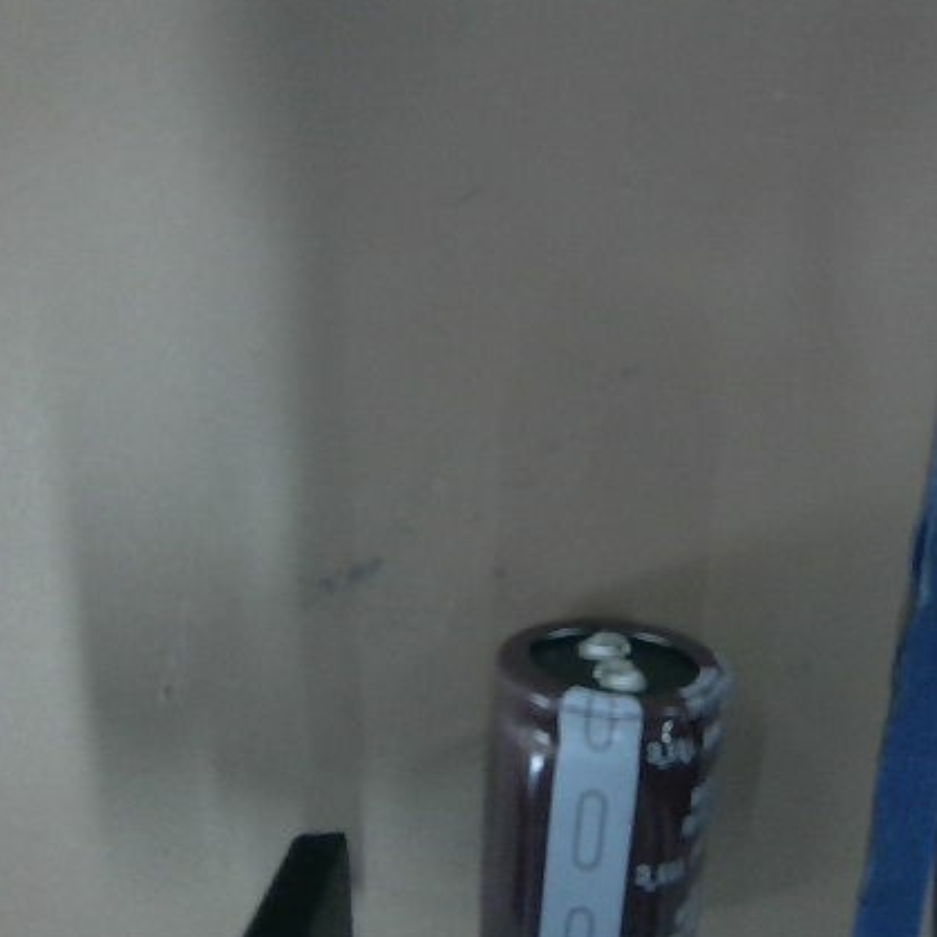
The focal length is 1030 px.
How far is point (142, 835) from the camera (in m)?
0.152
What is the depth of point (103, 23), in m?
0.127
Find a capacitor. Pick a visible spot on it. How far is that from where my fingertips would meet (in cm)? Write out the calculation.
Where the fingertips would meet: pixel (634, 860), depth: about 16.0 cm
Capacitor: pixel (604, 743), depth: about 12.1 cm
Ahead = object depth - fingertip depth = 12.1 - 16.0 = -3.9 cm
Right of the fingertips: about -0.6 cm
Down from the fingertips: about -2.8 cm
Straight-line distance = sqrt(ahead^2 + right^2 + down^2) = sqrt((-3.9)^2 + (-0.6)^2 + (-2.8)^2) = 4.8 cm
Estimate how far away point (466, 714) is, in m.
0.151
